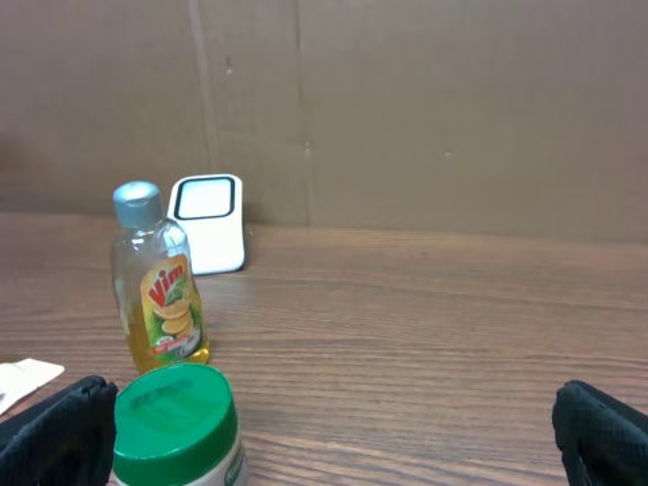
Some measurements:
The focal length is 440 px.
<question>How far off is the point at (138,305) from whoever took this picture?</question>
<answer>approx. 33.5 cm</answer>
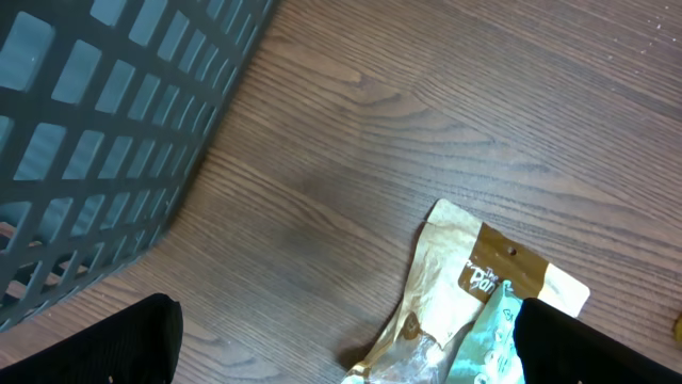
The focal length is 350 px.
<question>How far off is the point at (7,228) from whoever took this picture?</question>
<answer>approx. 15.3 cm</answer>
